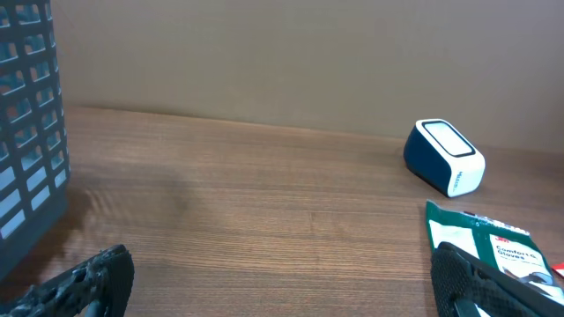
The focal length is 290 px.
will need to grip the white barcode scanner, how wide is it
0.135 m
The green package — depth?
0.357 m
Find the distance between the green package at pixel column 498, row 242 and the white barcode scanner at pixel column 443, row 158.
0.140 m
